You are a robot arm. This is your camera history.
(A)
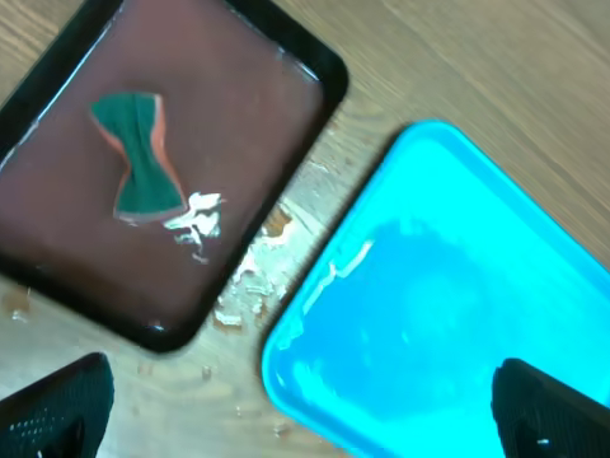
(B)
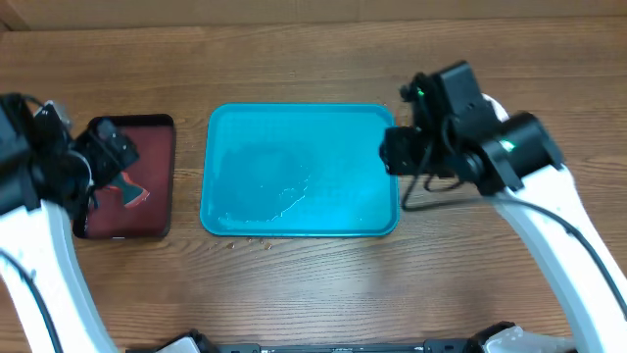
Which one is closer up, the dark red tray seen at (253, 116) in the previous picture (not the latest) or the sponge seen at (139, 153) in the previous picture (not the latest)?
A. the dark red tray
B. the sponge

B.

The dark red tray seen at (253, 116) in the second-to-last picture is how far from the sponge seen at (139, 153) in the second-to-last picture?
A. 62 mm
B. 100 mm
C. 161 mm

B.

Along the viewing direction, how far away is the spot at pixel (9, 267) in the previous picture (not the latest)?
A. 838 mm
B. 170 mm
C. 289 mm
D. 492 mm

C.

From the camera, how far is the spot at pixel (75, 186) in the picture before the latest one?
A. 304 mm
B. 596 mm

A.

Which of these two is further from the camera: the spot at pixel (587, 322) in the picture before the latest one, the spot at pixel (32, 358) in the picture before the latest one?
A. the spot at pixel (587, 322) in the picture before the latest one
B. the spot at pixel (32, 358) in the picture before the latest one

A.

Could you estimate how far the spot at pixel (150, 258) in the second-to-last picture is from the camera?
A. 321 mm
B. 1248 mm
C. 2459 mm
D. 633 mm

A.

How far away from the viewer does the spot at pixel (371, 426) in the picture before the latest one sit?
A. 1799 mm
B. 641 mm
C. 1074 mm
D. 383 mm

D.

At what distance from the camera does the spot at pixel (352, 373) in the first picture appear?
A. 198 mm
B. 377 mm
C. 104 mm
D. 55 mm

B.

